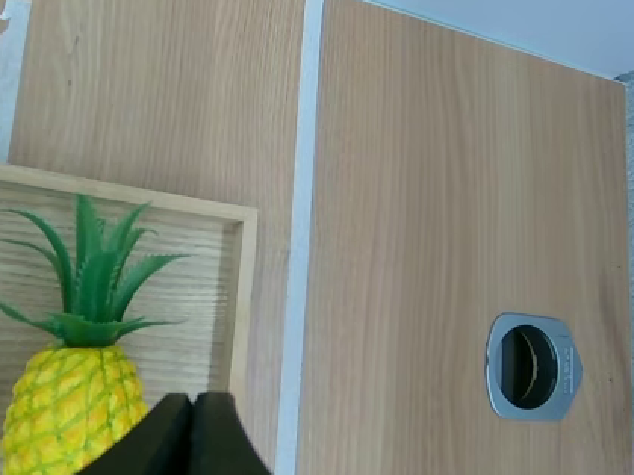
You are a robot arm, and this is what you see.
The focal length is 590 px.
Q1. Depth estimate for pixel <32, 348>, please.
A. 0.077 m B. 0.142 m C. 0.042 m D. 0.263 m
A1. D.

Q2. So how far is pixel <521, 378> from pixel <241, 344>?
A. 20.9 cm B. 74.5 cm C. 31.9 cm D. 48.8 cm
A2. A.

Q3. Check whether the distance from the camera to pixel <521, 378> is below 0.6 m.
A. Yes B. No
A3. A.

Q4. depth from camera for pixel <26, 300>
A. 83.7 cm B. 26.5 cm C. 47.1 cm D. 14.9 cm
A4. B.

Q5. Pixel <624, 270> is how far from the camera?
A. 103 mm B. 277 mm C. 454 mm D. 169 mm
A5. C.

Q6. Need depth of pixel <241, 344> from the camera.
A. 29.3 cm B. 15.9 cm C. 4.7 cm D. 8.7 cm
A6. A.

